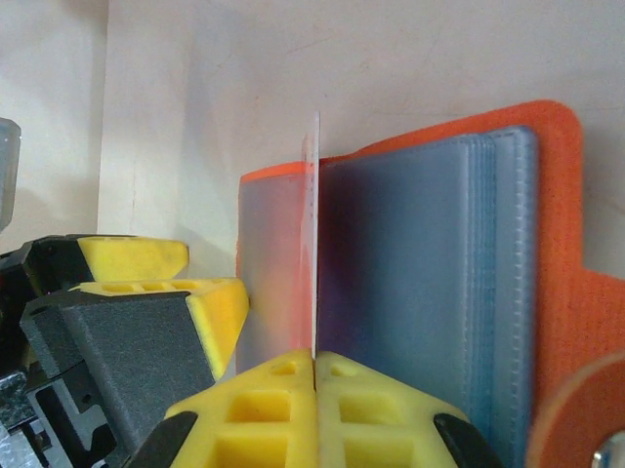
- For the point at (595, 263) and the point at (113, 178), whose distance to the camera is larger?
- My answer is the point at (113, 178).
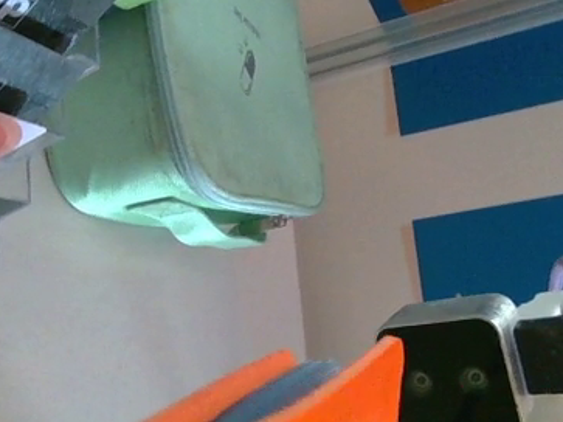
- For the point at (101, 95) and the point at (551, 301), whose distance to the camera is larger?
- My answer is the point at (101, 95).
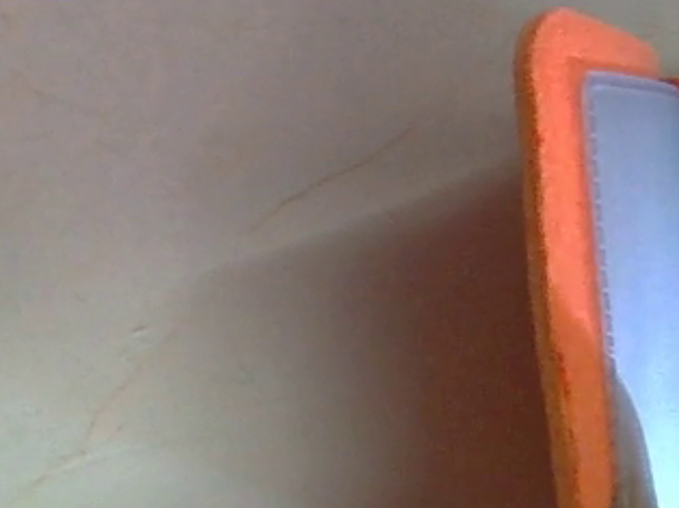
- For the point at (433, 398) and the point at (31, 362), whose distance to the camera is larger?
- My answer is the point at (433, 398).
